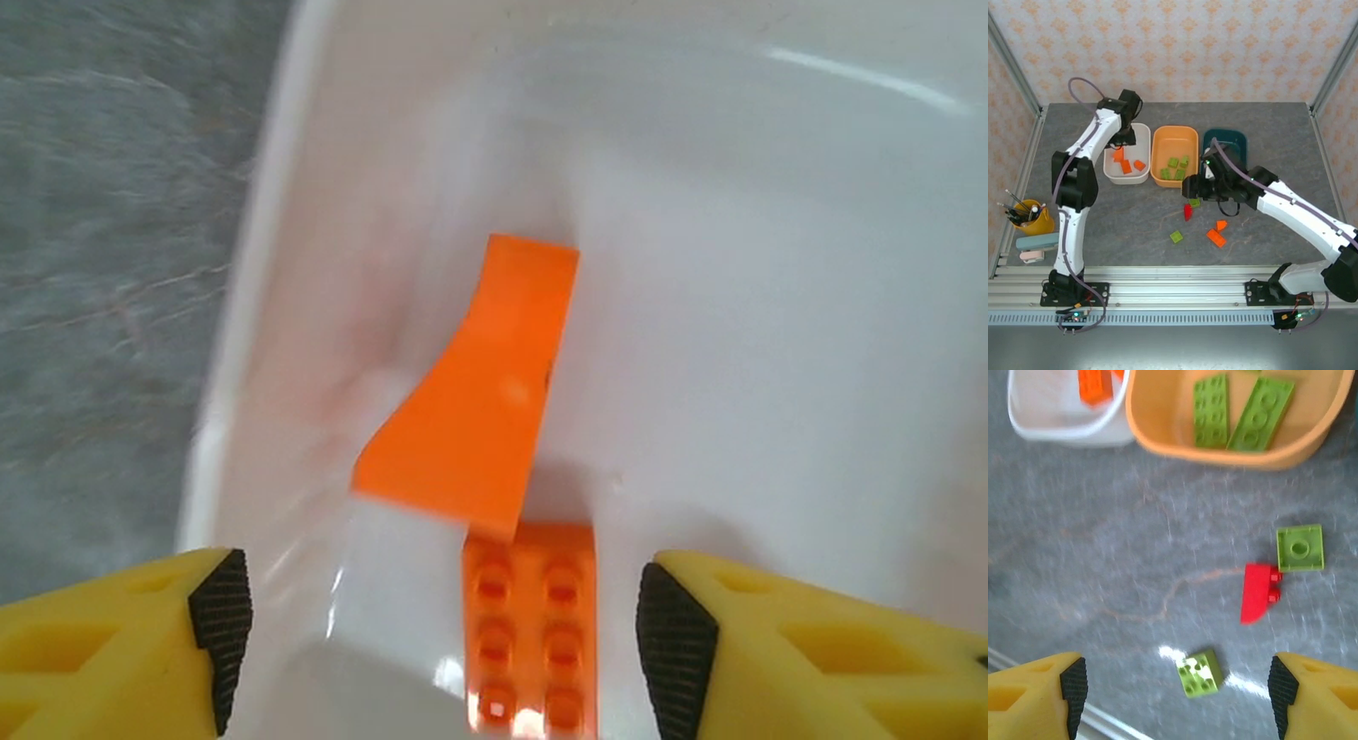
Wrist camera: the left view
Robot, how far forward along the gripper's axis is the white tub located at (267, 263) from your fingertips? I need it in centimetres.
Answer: Approximately 3.8 centimetres.
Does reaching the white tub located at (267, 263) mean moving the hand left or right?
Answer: Easy: left.
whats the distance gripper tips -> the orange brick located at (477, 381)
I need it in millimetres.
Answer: The fingertips are 53 millimetres from the orange brick located at (477, 381).
